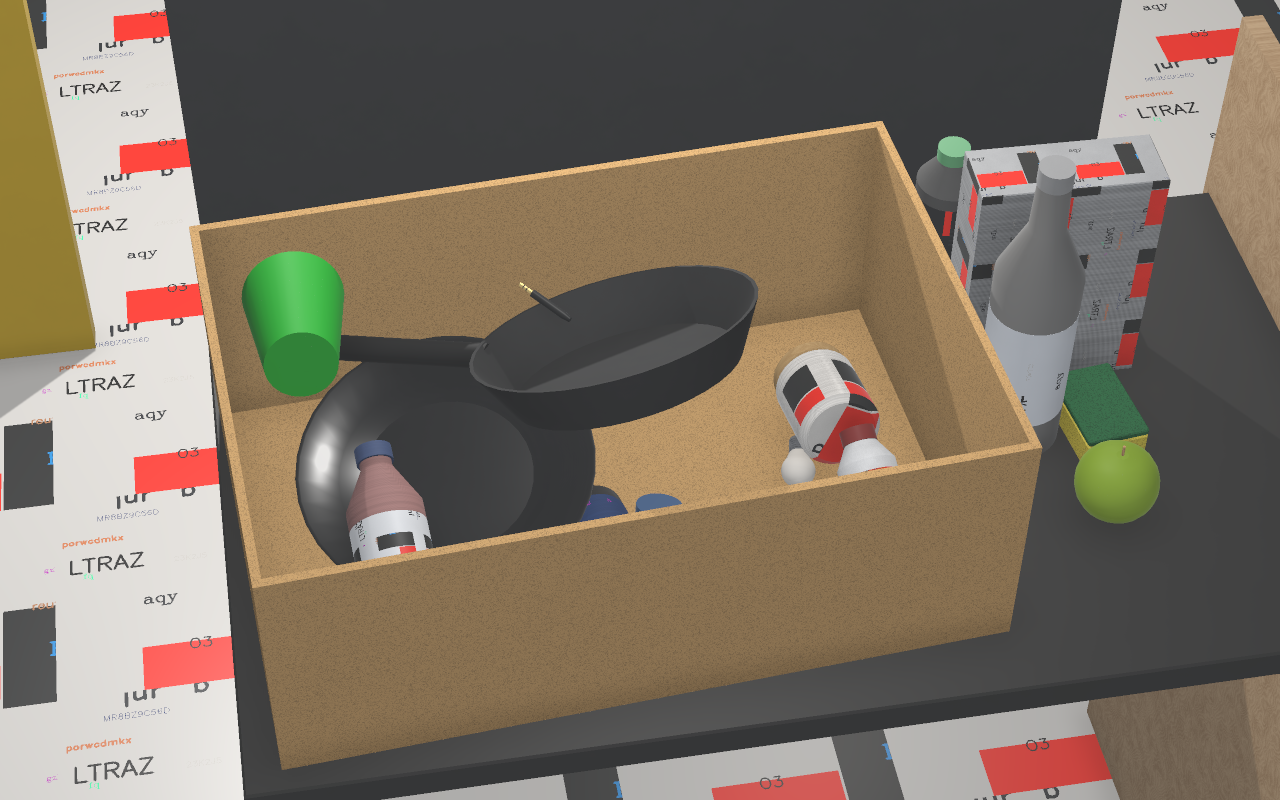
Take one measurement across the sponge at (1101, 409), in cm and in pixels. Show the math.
Actual size ≈ 6.4 cm
Opposite edges: (1060, 416), (1133, 404)
Size in the image = sqrt((1133 - 1060)^2 + (416 - 404)^2) = 74 px
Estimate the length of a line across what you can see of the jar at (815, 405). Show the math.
Actual size ≈ 7.1 cm
Opposite edges: (788, 421), (860, 380)
Size in the image = sqrt((860 - 788)^2 + (421 - 380)^2) = 83 px
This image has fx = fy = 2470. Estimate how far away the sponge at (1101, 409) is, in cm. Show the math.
Distance = focal length * actual size / size in the image = 2470 * 6.4 / 74 = 213.6 cm
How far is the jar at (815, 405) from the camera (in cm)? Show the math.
Distance = focal length * actual size / size in the image = 2470 * 7.1 / 83 = 211.3 cm
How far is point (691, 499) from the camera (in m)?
2.128
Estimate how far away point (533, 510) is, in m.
2.016
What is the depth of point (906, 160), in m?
2.768
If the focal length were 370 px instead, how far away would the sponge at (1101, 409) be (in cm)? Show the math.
Distance = focal length * actual size / size in the image = 370 * 6.4 / 74 = 32.0 cm
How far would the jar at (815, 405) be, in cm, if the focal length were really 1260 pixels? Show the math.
Distance = focal length * actual size / size in the image = 1260 * 7.1 / 83 = 107.8 cm
